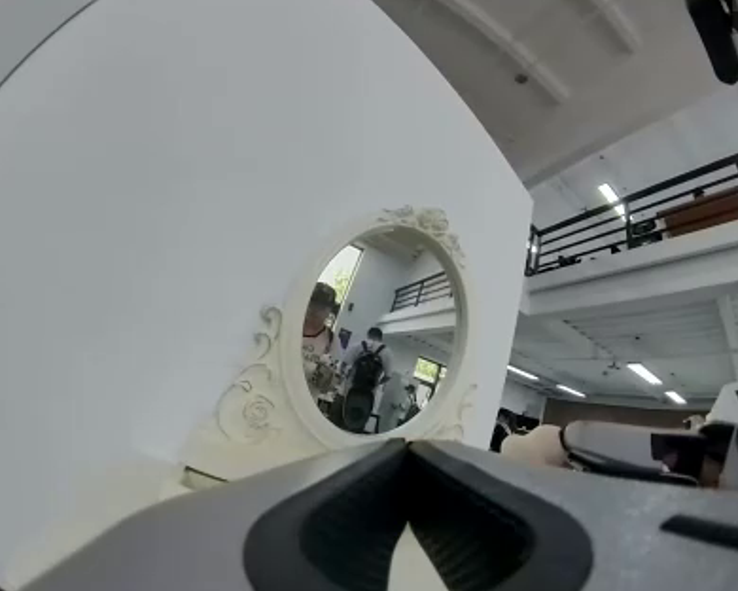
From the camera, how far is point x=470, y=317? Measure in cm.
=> approx. 83.5 centimeters
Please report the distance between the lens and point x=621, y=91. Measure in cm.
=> approx. 220.6 centimeters
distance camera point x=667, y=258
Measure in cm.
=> approx. 170.7 centimeters
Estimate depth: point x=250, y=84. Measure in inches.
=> approx. 29.4 inches
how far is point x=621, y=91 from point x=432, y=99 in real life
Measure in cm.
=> approx. 338.5 centimeters
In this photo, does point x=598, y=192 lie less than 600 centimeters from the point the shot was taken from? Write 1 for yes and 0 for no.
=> 1
